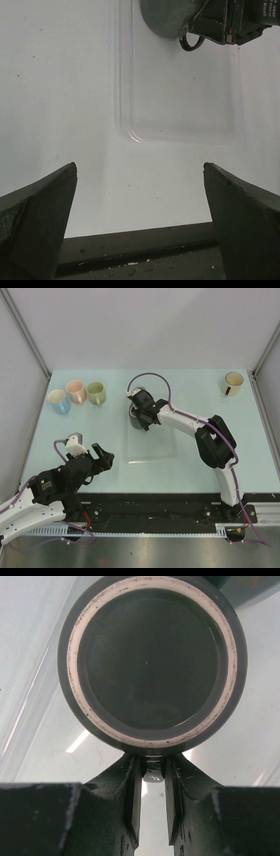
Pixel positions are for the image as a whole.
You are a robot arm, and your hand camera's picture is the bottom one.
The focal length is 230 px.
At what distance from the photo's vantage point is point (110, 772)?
0.295 ft

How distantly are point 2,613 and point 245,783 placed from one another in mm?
247

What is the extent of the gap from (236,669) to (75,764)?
0.517 feet

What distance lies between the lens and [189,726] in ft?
0.35

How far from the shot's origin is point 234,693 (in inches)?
4.02

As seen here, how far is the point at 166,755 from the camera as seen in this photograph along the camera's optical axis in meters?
0.11

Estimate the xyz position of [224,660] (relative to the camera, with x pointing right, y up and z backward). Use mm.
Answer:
(38, 25, -100)

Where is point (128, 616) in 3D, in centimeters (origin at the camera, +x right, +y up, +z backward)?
(-0.5, 4.4, -10.1)

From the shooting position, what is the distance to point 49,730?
0.20 m

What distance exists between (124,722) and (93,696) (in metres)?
0.02

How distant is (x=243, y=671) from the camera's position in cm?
10.0

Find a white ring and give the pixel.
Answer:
[153,664]

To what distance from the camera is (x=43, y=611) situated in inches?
6.76

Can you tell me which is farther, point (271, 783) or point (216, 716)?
point (271, 783)

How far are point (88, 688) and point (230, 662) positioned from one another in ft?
0.21

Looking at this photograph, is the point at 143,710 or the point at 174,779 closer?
the point at 174,779

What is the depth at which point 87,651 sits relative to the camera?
104 mm
